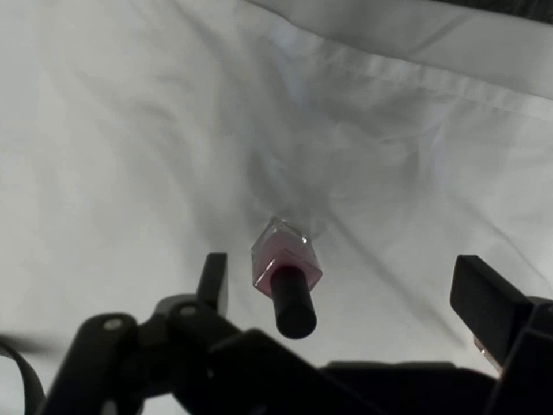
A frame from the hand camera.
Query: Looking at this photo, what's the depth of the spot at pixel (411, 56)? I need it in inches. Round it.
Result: about 9 inches
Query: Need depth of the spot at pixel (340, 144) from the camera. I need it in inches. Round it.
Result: about 9 inches
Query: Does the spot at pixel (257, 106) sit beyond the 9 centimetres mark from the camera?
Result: yes
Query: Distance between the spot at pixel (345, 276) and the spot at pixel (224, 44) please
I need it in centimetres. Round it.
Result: about 15 centimetres
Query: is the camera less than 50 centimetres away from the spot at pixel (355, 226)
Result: yes
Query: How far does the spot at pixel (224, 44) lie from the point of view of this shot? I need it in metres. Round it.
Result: about 0.21 metres
